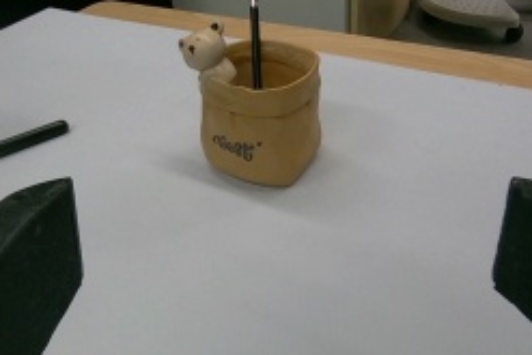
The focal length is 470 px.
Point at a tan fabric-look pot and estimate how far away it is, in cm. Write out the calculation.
Position in the image: (259, 125)
Endpoints: (203, 114), (317, 114)
Apparent size = 317 - 203 = 114 px
Real size ~ 7.4 cm
Distance from the camera = focal length * real size / apparent size = 470 * 7.4 / 114 = 30.5 cm
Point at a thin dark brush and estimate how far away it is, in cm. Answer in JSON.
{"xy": [253, 24], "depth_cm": 32.0}
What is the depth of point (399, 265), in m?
0.256
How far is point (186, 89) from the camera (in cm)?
44.3
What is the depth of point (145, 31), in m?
0.573
